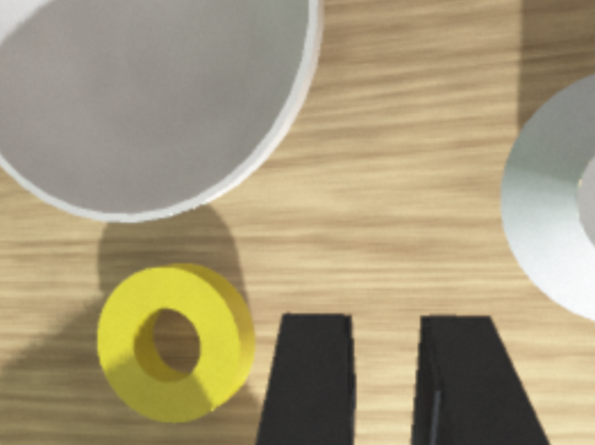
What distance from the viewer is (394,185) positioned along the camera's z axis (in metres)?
0.330

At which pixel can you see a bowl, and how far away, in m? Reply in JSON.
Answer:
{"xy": [135, 12], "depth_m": 0.355}

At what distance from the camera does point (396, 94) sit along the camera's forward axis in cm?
32.8

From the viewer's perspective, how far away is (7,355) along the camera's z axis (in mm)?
389

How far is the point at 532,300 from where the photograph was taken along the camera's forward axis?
1.036 feet
